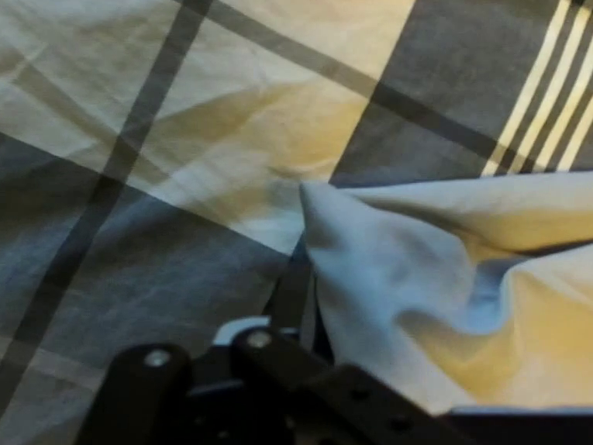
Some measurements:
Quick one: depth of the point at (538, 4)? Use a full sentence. The range from the camera to the point at (538, 4) is 24.5 cm.
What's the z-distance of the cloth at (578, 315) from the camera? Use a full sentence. The camera sees the cloth at (578, 315) at a depth of 22.4 cm.
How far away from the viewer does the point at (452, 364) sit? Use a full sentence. Seen from the camera, the point at (452, 364) lies at a depth of 21.1 cm.
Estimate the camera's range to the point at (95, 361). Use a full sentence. The point at (95, 361) lies at roughly 24.2 cm from the camera.
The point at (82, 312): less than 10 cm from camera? No.
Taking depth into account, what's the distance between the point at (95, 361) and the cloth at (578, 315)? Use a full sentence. The real-world distance between the point at (95, 361) and the cloth at (578, 315) is approximately 19.9 cm.
